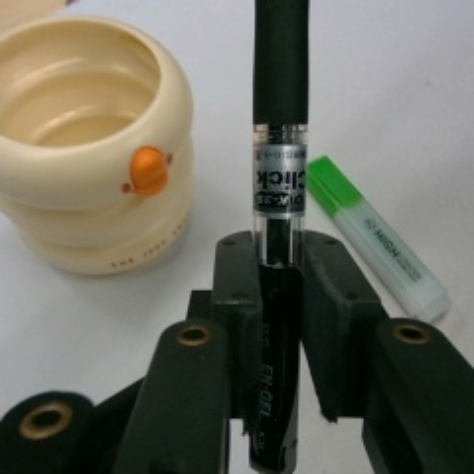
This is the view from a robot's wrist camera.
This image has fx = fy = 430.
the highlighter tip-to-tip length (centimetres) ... 12
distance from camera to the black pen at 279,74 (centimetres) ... 9
